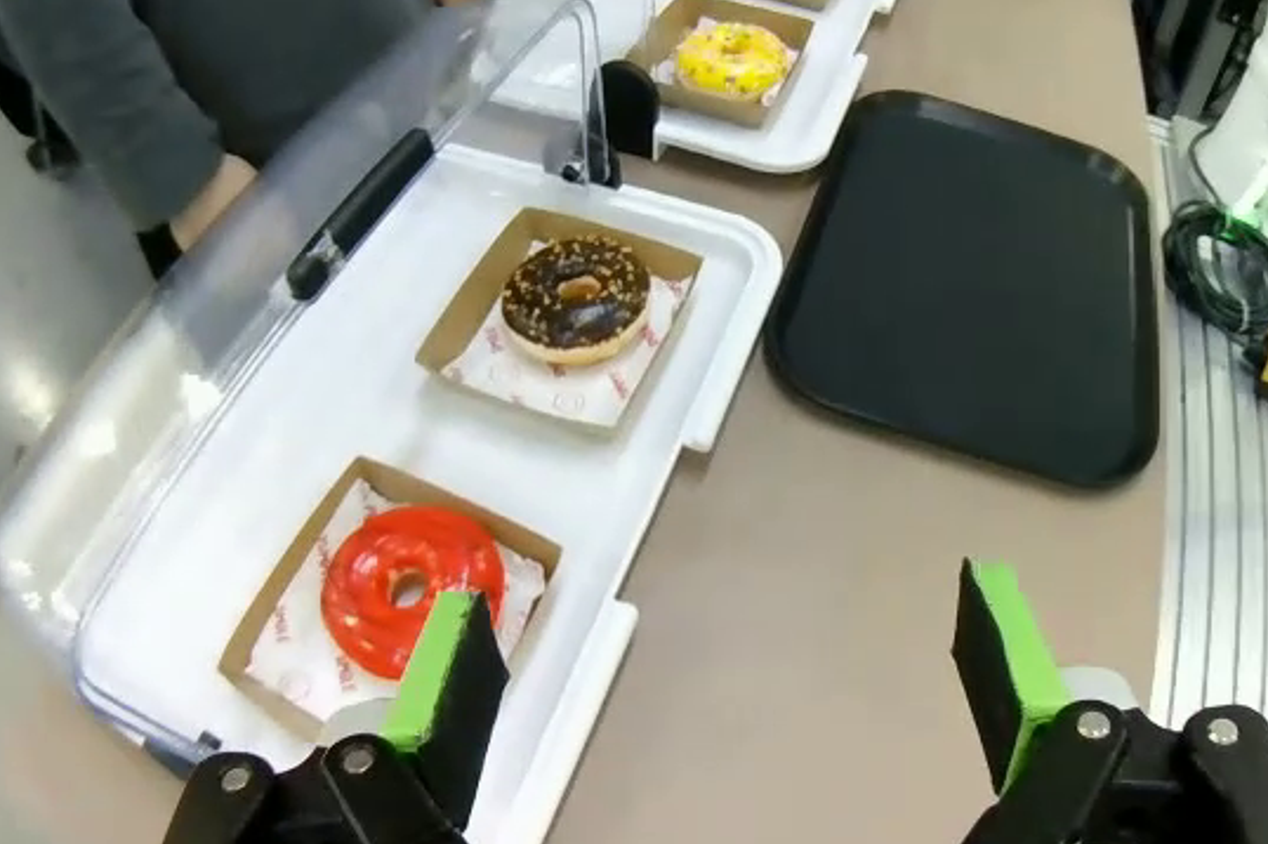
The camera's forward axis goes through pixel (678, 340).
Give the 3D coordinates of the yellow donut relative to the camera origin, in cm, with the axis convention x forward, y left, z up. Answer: (68.1, -4.6, 23.4)
